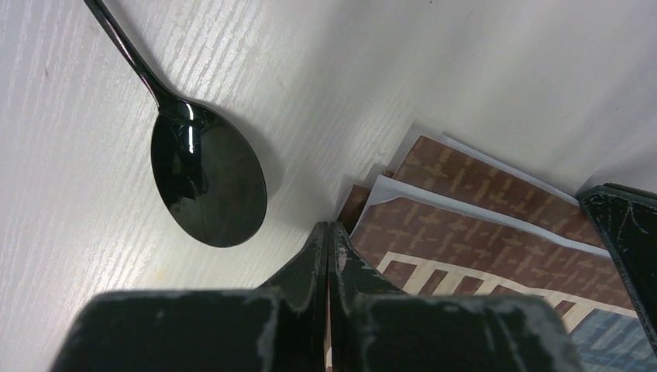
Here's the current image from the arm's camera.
Using depth, how far is point [215, 230] from point [153, 45]? A rough figure will do.
7 cm
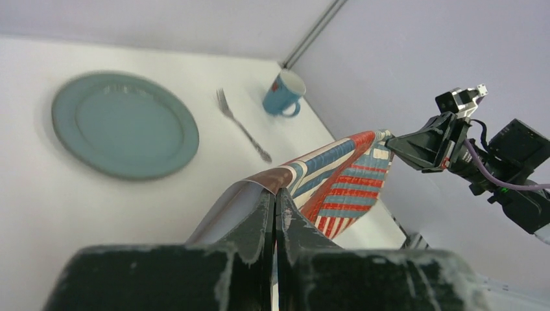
Using depth, how far is point [218, 133] from point [116, 172]? A rough figure will do.
23 cm
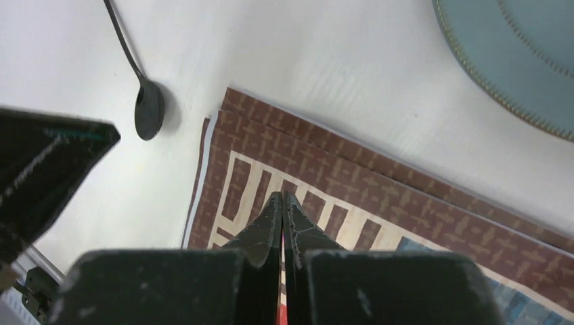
Using depth, how far is point [139, 48] from point [348, 247]? A rough figure will do.
25 cm
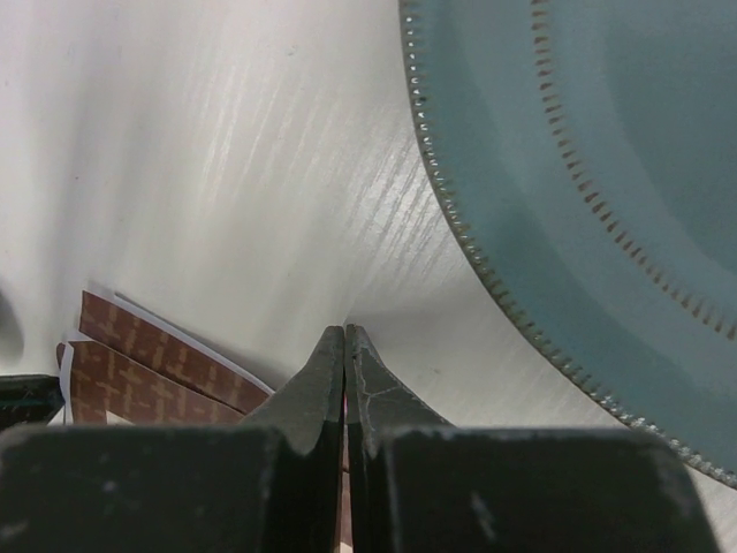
Using depth, how far is point [564, 127] from point [559, 365]? A rough figure will do.
5 cm
